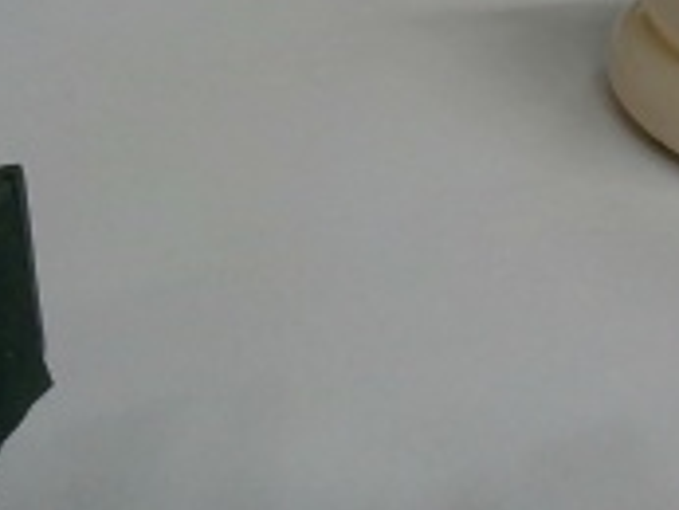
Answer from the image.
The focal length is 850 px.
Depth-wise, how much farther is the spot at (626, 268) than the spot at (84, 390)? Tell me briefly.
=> The spot at (626, 268) is 4.9 cm farther back.
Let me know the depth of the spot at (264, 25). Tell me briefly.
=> 30.6 cm, roughly.
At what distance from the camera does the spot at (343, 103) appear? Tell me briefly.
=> Looks like 27.6 cm.
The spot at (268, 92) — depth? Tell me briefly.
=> It's 27.5 cm away.
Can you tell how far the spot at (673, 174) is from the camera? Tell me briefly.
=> The camera is 27.3 cm from the spot at (673, 174).
